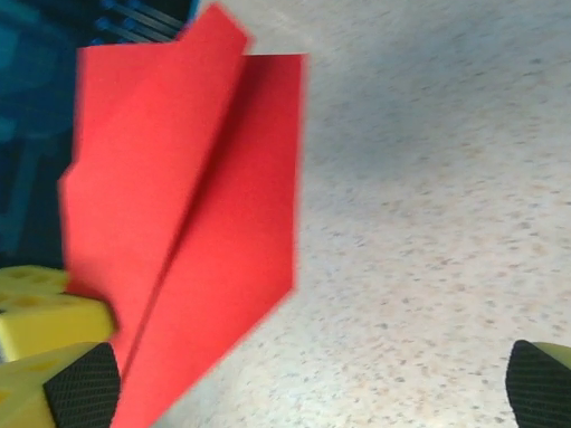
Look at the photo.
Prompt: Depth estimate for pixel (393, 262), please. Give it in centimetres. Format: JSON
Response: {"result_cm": 32.6}

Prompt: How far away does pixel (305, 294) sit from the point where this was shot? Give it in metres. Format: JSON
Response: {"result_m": 0.397}

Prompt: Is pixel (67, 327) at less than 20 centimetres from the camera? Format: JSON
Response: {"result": true}

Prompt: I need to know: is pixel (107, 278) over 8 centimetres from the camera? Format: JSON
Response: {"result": true}

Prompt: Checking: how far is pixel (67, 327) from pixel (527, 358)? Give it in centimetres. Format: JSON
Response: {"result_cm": 15.9}

